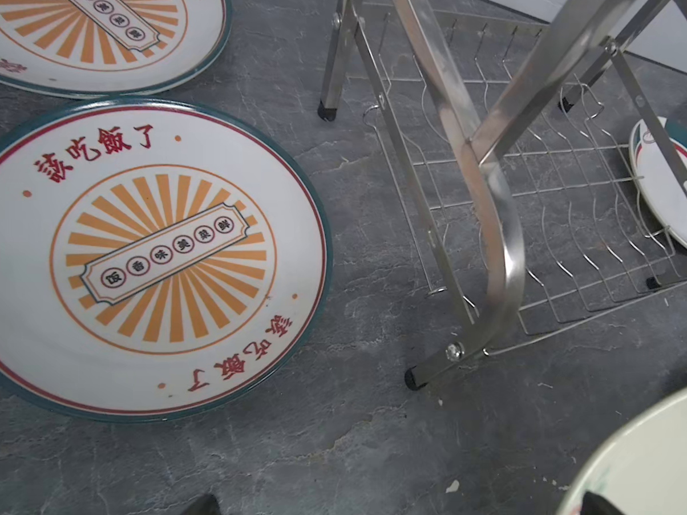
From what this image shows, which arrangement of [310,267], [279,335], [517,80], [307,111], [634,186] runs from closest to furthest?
[517,80] → [279,335] → [310,267] → [307,111] → [634,186]

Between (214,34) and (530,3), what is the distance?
0.449 m

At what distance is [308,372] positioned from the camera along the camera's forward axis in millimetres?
261

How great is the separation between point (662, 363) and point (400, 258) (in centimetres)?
29.0

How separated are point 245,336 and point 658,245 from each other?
1.501ft

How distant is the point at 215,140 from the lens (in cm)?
30.0

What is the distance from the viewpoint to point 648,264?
38.0 centimetres

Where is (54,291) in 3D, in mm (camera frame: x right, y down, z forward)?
(-160, 20, 246)

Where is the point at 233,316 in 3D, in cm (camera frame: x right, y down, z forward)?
(-6.9, 3.7, 26.0)

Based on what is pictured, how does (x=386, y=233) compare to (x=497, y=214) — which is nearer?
(x=497, y=214)

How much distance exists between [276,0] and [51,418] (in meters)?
0.363

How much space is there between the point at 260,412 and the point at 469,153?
0.188 m

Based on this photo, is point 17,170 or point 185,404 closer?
point 185,404

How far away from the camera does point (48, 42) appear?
313 mm

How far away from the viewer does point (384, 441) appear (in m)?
0.251

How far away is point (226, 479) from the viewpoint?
225mm

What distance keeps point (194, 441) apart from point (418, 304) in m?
0.174

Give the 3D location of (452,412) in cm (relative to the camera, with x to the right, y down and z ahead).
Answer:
(8.1, 10.9, 26.9)

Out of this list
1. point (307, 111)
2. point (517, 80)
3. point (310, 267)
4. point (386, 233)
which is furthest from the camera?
point (307, 111)

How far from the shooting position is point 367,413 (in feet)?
0.841

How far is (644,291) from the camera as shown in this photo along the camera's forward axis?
1.206 feet

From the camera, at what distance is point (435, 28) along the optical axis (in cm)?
19.2

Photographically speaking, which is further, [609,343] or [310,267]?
[609,343]
